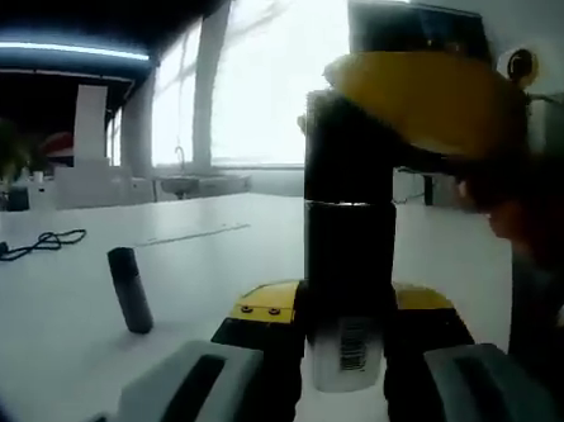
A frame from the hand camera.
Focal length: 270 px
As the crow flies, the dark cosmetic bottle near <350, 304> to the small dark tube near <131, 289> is 0.209 metres.
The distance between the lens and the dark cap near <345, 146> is 0.085 metres.
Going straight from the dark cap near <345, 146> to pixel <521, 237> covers 0.101 metres.
